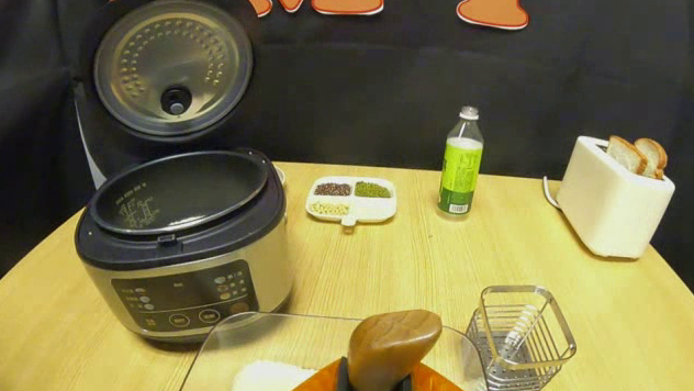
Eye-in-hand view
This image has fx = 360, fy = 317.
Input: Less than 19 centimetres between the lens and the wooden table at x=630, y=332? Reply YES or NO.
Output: NO
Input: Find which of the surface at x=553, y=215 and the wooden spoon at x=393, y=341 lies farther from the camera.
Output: Of the two, the surface at x=553, y=215 and the wooden spoon at x=393, y=341, the farther is the surface at x=553, y=215.
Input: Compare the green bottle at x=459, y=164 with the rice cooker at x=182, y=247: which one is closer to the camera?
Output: In the comparison between the green bottle at x=459, y=164 and the rice cooker at x=182, y=247, the closer to the camera is the rice cooker.
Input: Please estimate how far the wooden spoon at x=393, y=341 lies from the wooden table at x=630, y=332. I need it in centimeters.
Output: Taking depth into account, the wooden spoon at x=393, y=341 and the wooden table at x=630, y=332 are 42.0 centimetres apart.
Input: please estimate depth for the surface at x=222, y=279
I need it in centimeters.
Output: The camera's distance to the surface at x=222, y=279 comes out to 28.8 centimetres.
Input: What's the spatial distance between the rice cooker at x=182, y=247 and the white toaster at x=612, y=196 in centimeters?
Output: The straight-line distance between the rice cooker at x=182, y=247 and the white toaster at x=612, y=196 is 56.1 centimetres.
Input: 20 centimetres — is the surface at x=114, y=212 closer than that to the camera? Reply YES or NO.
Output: NO
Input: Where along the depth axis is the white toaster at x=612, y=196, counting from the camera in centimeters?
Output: The camera's distance to the white toaster at x=612, y=196 comes out to 41.9 centimetres.
